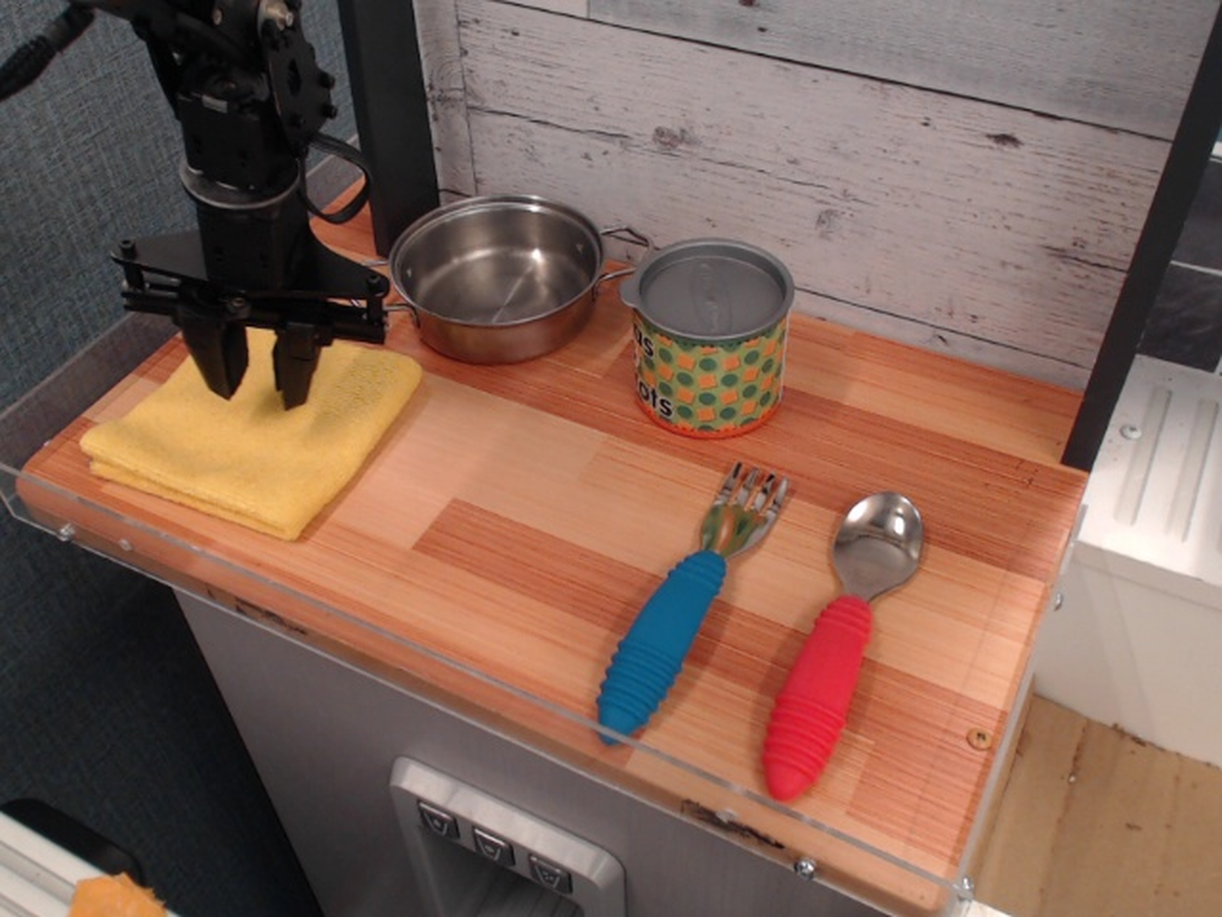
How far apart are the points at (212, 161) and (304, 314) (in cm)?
7.4
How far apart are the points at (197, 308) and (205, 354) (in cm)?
2.2
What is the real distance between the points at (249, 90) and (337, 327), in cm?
10.4
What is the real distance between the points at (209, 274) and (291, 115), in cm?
8.0
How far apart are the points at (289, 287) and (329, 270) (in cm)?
1.8
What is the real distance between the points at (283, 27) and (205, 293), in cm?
12.2
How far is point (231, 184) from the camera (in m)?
0.40
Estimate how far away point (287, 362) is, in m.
0.46
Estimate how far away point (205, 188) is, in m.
0.40
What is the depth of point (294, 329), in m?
0.45
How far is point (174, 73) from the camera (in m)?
0.38
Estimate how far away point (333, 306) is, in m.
0.46
